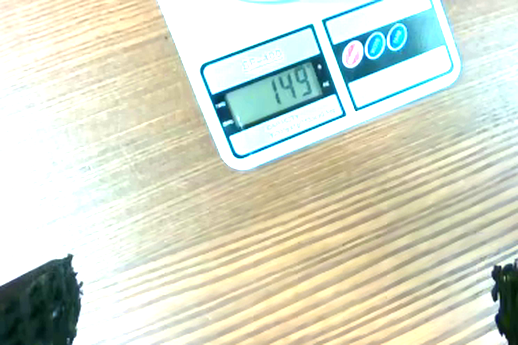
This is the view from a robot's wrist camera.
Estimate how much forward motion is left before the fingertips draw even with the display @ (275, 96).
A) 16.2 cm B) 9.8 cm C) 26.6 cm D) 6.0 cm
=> A)
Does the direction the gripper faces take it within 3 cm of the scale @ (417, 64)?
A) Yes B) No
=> B)
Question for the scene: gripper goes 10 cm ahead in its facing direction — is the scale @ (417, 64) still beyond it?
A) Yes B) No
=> A)
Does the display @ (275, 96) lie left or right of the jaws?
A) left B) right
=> A)
